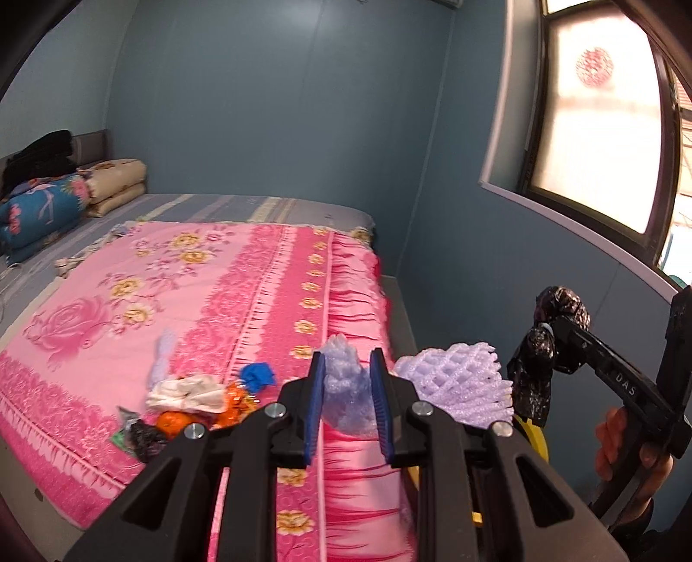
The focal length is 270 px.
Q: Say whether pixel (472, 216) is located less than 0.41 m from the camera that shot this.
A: no
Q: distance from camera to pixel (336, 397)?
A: 0.116 m from the camera.
